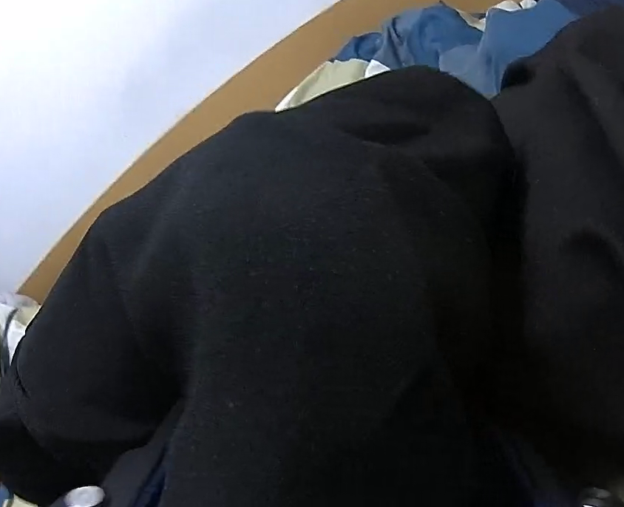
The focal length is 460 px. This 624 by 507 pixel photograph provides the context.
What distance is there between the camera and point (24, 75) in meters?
0.98

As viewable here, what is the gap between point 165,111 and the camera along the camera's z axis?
1.02 meters

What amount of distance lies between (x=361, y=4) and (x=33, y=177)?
992mm

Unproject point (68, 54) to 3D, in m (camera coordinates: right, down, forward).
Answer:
(-0.620, -0.513, 0.953)

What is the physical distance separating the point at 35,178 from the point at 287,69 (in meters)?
0.79

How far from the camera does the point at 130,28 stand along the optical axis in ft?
3.03

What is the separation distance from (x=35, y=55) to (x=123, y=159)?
1.308 feet

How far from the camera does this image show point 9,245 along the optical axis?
125.9 cm

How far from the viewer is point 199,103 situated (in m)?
0.99

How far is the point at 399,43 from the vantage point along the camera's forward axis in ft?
2.25

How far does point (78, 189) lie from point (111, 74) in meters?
0.34

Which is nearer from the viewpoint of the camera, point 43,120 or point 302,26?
point 302,26

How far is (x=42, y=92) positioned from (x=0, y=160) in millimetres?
279

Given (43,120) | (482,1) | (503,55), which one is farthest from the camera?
(43,120)

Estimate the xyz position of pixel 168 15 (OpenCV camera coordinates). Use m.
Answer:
(-0.334, -0.551, 0.905)

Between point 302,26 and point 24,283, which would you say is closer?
point 302,26

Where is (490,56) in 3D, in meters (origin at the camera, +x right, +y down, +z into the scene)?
(0.176, -0.202, 0.402)

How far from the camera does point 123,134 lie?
105.7 cm

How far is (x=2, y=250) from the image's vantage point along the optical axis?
1276 mm

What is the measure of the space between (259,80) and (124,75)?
0.34m

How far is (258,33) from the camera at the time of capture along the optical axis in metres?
0.92

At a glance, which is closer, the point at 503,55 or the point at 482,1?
the point at 503,55

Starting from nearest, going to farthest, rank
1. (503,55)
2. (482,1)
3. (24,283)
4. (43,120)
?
(503,55) → (482,1) → (43,120) → (24,283)
